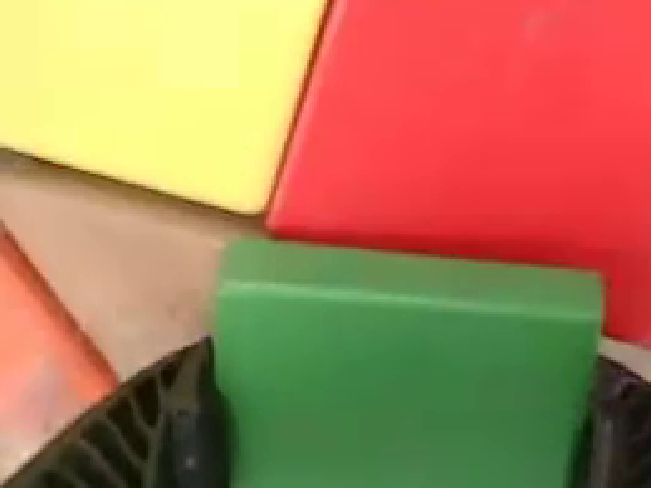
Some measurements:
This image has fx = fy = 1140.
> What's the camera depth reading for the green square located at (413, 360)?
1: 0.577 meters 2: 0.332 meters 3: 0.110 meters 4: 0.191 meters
3
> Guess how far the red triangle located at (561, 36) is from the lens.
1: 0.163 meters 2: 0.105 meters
2
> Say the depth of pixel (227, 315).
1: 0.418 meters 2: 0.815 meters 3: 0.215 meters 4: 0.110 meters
4
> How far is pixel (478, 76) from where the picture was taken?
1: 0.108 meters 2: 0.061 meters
1
